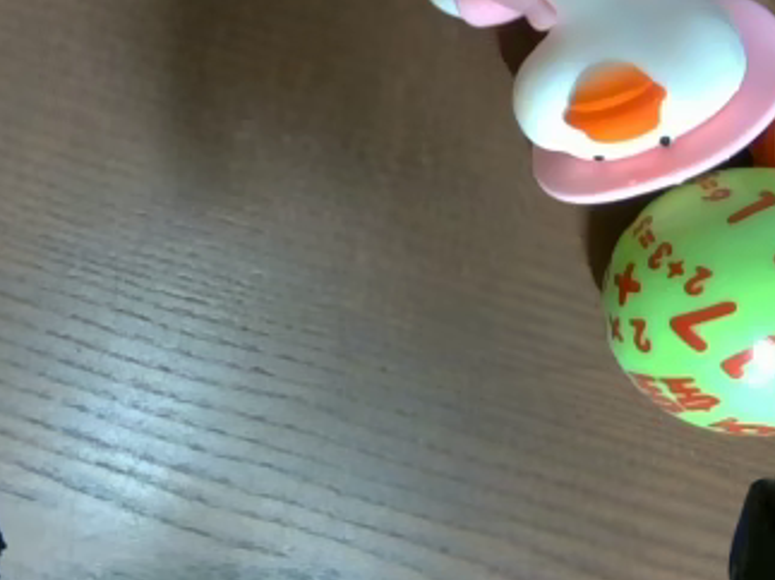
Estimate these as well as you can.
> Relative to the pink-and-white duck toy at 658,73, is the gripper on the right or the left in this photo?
Left.
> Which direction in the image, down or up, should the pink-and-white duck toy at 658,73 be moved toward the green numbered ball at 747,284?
Down.
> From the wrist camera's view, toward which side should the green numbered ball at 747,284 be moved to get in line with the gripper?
Left.
